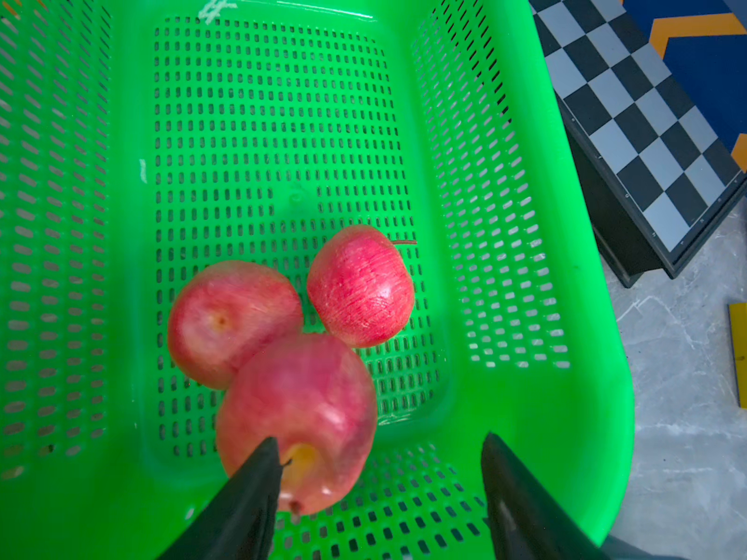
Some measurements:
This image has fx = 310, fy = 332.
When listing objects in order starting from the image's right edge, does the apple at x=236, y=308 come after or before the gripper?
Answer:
After.
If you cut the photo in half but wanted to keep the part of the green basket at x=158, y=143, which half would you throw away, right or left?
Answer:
Right.
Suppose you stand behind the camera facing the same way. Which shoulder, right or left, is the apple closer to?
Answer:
Left.
